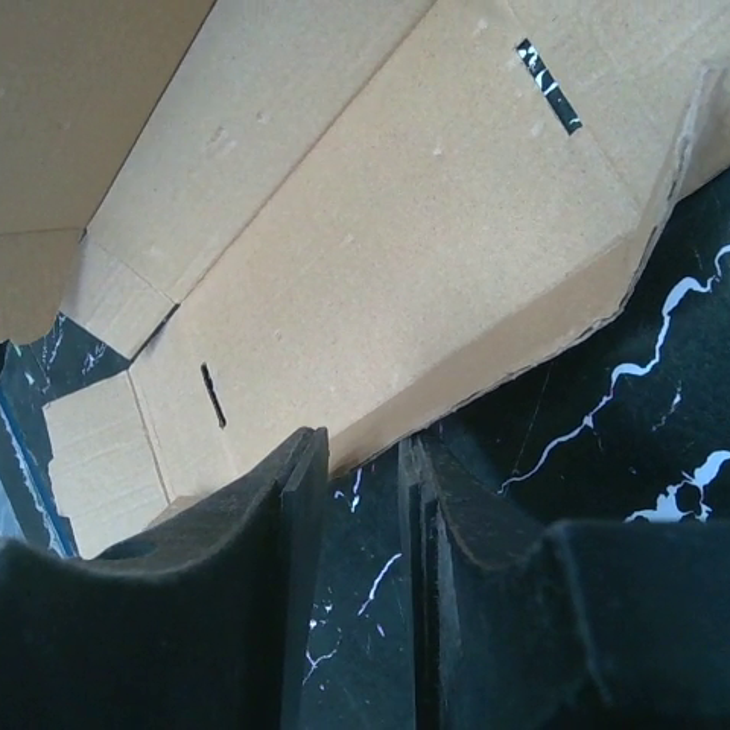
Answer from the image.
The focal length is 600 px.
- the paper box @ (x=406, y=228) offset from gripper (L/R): Right 14 mm
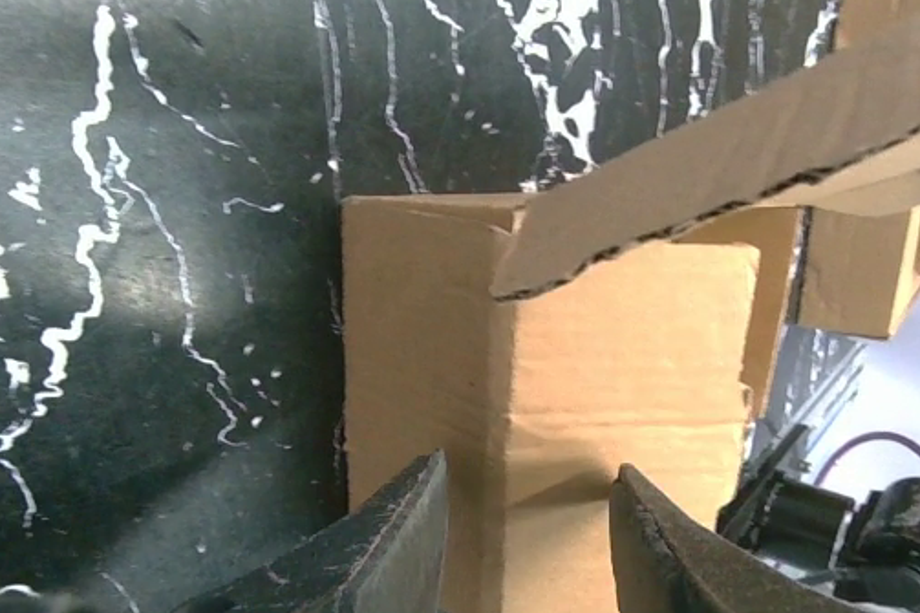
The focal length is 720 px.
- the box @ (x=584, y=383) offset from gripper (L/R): Right 12 mm
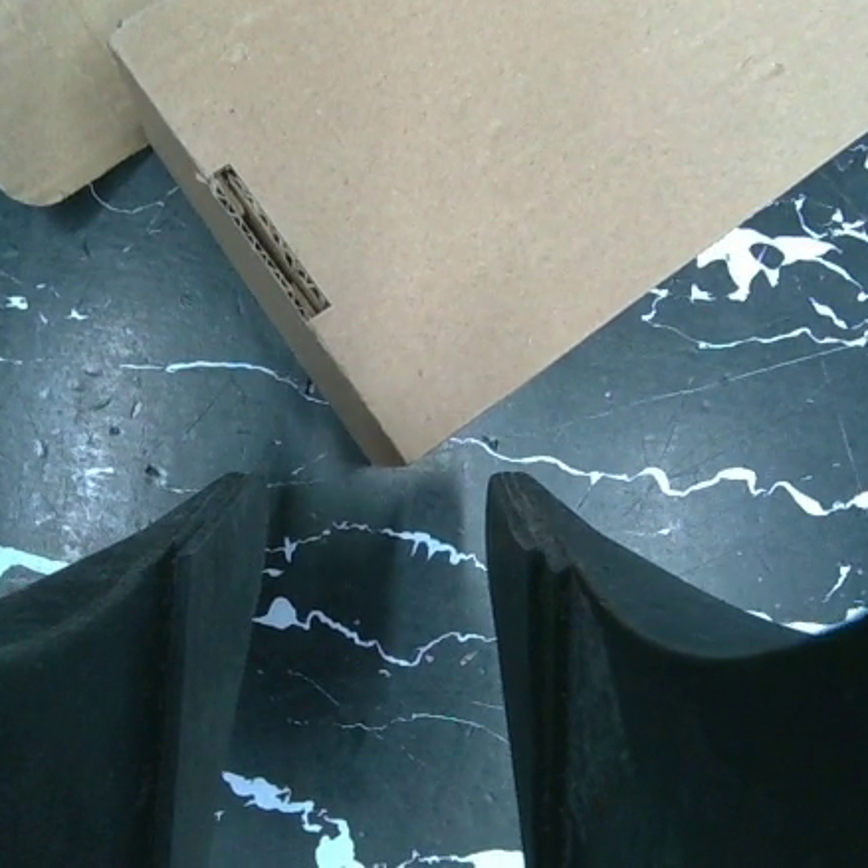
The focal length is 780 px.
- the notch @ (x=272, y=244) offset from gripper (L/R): Left 15 mm
